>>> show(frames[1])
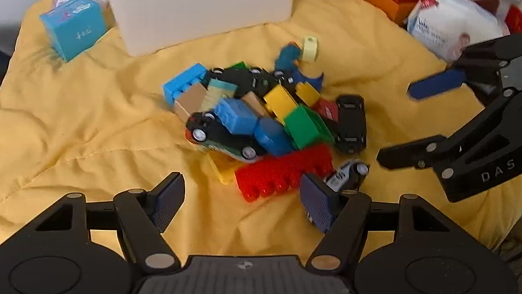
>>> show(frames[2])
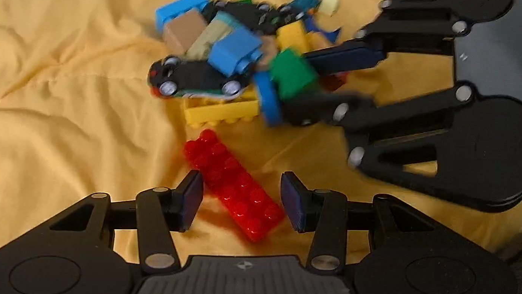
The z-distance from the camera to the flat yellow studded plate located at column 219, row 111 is 186 millimeters.
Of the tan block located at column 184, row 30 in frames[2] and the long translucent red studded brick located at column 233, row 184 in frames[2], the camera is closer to the long translucent red studded brick.
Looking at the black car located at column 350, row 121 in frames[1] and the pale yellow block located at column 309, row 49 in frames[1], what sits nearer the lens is the black car.
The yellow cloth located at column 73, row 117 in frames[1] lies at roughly 270 millimeters from the camera.
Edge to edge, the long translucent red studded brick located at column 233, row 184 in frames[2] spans 23 millimeters.
